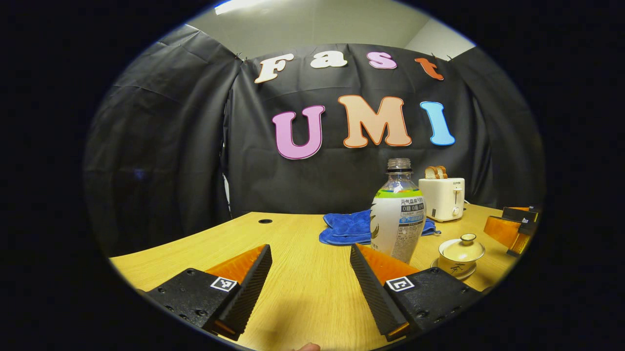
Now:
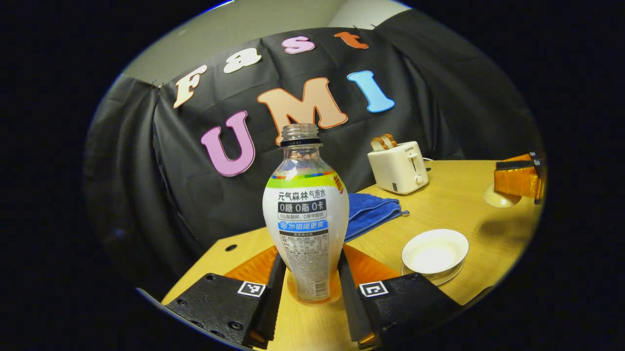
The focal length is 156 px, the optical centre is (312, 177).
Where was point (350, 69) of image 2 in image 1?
[424, 97]
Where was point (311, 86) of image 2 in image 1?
[388, 103]
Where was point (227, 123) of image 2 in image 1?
[304, 111]
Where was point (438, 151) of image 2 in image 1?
[477, 196]
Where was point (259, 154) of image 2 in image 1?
[323, 148]
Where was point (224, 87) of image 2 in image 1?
[309, 79]
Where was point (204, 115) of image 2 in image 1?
[283, 98]
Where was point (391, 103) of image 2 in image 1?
[452, 140]
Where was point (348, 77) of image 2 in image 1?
[421, 104]
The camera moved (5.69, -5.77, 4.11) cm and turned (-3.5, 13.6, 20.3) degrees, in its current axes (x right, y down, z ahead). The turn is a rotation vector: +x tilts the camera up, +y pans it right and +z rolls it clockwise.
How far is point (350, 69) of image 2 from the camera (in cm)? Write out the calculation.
Same point in image 1: (424, 97)
Lens distortion: too large to triangulate
Estimated depth ≈ 66.3 cm
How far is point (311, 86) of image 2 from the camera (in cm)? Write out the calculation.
Same point in image 1: (388, 103)
Lens distortion: too large to triangulate
Estimated depth ≈ 63.0 cm
